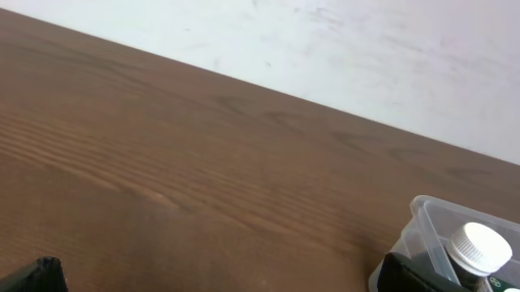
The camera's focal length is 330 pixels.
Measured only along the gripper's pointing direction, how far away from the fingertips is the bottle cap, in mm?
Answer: 91 mm
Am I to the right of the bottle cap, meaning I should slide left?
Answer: No
